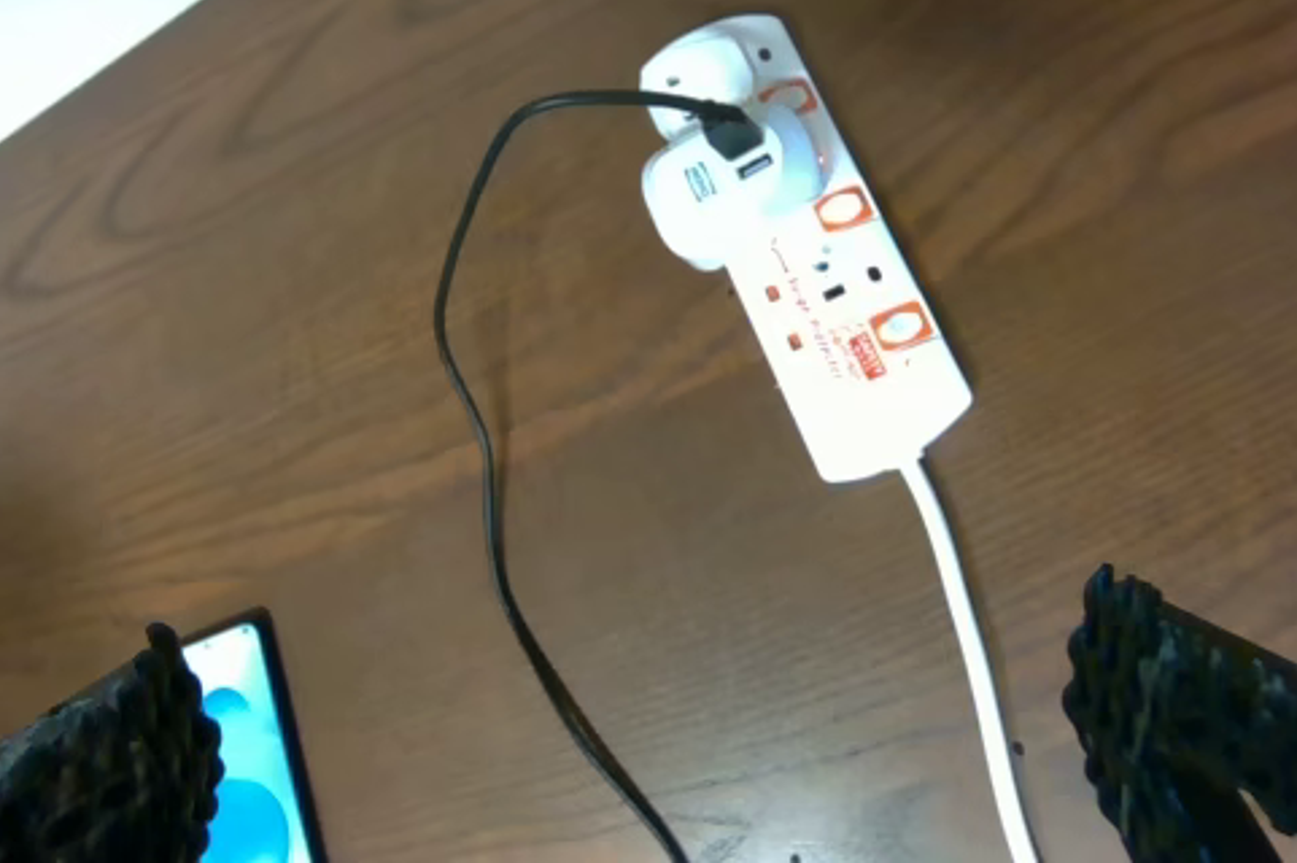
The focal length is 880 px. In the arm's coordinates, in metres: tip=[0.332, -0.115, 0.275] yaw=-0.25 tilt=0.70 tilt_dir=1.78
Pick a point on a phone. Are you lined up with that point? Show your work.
Phone: at (268, 821)
Spot straight below the gripper: (853, 583)
Error right in the picture ≈ -0.290 m
Error up in the picture ≈ -0.124 m
Picture right, in the arm's axes = (cos(yaw), sin(yaw)) = (cos(-0.25), sin(-0.25)) = (0.969, -0.247)
Picture up, in the arm's axes = (-sin(yaw), cos(yaw)) = (0.247, 0.969)
Move = error right × picture right + error up × picture up = -0.290 × (0.969, -0.247) + (-0.124) × (0.247, 0.969) = (-0.312, -0.049) m
Target = tip + move = (0.332, -0.115) + (-0.312, -0.049) = (0.020, -0.164) m
Length of the move = √((-0.312)² + (-0.049)²) = 0.316 m
Lined up (within 0.02 m)? 0.316 ≥ 0.02, so no
